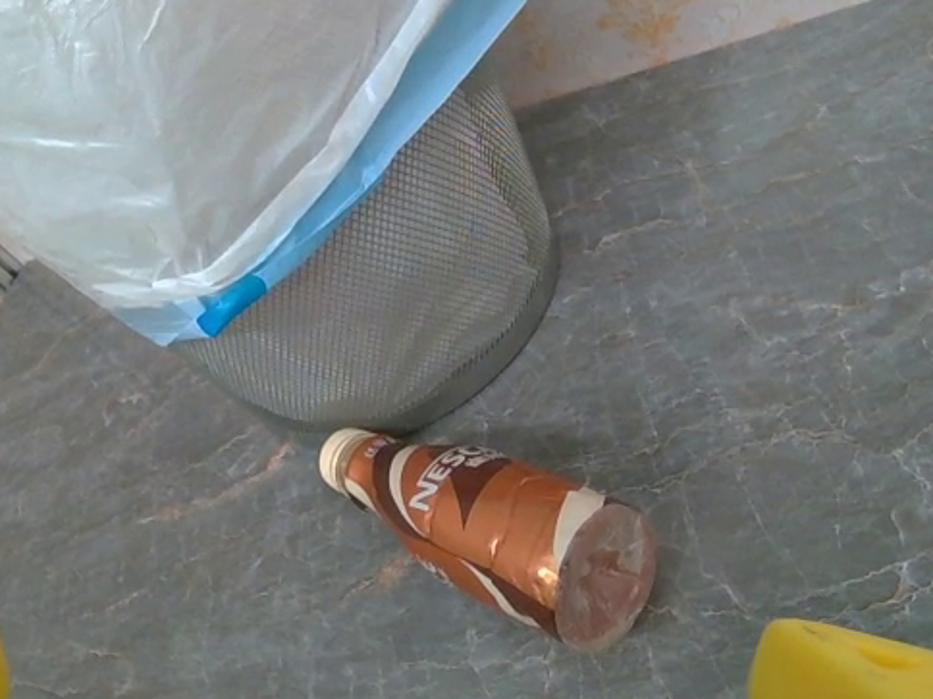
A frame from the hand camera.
How far off are the gripper fingertips from the brown bottle located at (558, 555)? (in cm) No need to be exact. Leave out the unit.
16

How far off are the gripper fingertips from the translucent white bag located at (133, 89)? (in cm) No need to be exact. Leave out the unit.
18

